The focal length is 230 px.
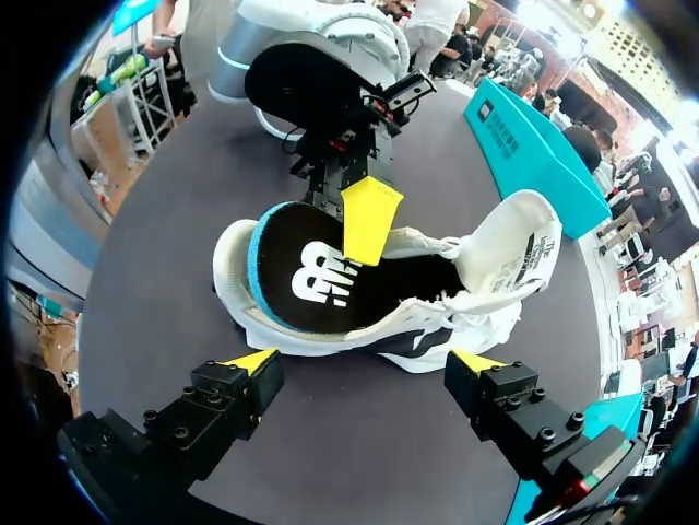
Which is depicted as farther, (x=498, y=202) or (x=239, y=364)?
(x=498, y=202)

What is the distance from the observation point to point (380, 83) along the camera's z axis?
0.119 metres

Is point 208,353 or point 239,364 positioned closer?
point 239,364

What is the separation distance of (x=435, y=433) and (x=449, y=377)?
147 mm

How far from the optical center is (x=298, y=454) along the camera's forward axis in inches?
6.07

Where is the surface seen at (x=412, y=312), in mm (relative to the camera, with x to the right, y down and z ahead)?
(24, 22, 116)

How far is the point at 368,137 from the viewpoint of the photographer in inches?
4.51

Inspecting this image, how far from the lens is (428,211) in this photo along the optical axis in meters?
0.297

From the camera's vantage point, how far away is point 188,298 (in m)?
0.184

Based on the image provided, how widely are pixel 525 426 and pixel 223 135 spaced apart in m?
0.450

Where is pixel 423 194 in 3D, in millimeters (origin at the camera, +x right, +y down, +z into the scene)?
(82, -107, 309)

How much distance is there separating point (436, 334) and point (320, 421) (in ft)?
0.427

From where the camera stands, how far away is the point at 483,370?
0.241ft

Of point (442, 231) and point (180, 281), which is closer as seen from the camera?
point (180, 281)

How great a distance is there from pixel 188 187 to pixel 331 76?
0.827 feet

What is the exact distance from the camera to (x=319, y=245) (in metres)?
0.112

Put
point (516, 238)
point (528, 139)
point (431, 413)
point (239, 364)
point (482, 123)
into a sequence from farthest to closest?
point (482, 123) → point (528, 139) → point (431, 413) → point (516, 238) → point (239, 364)

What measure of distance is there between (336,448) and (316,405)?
0.162 ft

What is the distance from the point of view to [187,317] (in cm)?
17.6

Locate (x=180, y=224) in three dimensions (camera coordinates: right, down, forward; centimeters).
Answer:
(-22.3, -5.4, 20.9)

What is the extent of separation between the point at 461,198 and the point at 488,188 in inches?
3.65

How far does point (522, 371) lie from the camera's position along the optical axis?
0.064 m

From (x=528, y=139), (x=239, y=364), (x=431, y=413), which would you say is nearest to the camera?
(x=239, y=364)
